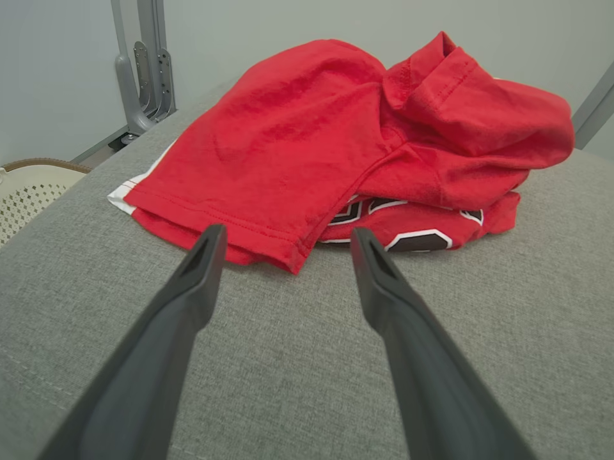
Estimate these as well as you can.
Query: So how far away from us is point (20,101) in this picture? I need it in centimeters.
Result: About 44.2 cm
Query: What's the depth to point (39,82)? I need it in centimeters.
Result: About 46.1 cm
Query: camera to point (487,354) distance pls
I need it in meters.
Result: About 0.179 m
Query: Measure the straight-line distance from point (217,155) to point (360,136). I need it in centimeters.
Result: About 9.6 cm
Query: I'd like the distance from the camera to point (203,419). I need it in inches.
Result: About 5.3 in
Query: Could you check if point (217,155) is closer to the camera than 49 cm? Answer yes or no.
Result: Yes
